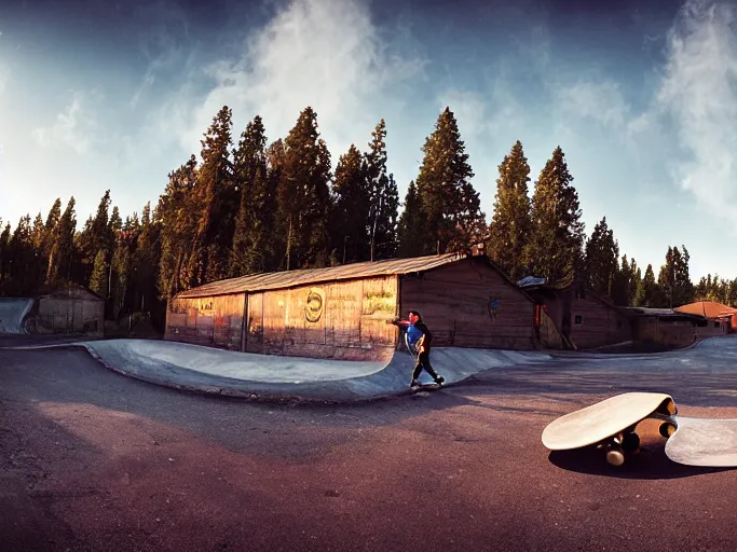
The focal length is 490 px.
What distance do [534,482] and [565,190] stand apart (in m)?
40.8

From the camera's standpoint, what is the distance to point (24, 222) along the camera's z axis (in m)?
72.0

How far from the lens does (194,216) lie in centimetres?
4498

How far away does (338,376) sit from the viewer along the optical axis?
1383cm

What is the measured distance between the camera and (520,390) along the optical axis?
11049 mm

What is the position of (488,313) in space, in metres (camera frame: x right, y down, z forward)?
(5.49, 1.68, 21.71)

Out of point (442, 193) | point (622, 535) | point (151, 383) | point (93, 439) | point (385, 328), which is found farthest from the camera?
point (442, 193)

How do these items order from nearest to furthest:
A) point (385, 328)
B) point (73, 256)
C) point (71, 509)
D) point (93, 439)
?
point (71, 509)
point (93, 439)
point (385, 328)
point (73, 256)

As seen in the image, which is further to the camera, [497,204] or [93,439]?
[497,204]

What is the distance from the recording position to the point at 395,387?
11.7m

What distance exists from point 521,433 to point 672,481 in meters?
2.51

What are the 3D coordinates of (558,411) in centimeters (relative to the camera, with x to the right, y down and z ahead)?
(344, 244, 845)

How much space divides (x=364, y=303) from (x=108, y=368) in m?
8.43

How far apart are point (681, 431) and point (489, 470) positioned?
8.92 ft

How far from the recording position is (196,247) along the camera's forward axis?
4370 centimetres

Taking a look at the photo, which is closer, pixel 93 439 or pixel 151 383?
pixel 93 439

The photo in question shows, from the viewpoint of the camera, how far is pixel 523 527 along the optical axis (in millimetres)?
3748

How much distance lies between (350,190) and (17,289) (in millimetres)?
35937

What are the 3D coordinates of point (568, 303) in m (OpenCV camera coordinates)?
(13.95, 1.91, 32.58)

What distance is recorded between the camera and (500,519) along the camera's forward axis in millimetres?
3941

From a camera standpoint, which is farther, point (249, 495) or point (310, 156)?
point (310, 156)

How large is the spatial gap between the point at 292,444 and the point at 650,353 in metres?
27.6

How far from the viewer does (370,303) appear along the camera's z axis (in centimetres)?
1906
